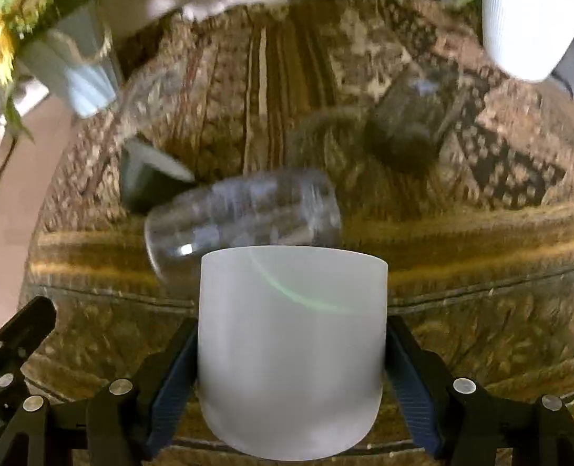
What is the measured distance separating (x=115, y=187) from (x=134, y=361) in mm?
181

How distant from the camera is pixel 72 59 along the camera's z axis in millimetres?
294

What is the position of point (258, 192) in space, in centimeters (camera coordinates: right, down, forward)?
(-1.8, -2.5, 19.7)

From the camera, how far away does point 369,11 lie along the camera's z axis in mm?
390

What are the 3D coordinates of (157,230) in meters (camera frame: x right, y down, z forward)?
(-0.079, -0.001, 0.187)

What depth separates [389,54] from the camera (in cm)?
33.8

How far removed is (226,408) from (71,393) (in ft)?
0.715

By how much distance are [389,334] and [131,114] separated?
0.395 metres

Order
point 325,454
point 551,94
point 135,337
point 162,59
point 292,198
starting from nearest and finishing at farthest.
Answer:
point 325,454 → point 292,198 → point 135,337 → point 551,94 → point 162,59

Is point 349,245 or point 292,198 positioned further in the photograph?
point 349,245

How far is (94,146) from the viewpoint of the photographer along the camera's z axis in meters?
0.345

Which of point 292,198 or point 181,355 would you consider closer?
point 181,355

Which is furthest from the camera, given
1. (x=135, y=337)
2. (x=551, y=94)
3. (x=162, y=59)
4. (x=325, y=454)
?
(x=162, y=59)

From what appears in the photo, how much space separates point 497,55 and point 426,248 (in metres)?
0.299

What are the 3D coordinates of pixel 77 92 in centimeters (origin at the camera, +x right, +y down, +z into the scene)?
(-28.6, -19.1, 34.3)

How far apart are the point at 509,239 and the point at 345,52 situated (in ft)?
0.939

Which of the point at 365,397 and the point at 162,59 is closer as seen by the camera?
the point at 365,397

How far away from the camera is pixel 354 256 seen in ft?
0.303

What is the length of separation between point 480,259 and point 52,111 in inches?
25.66

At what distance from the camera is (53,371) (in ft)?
0.698

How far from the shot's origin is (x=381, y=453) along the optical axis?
0.530ft

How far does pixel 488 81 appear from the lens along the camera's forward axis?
29.5 cm

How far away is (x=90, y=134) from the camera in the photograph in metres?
0.361
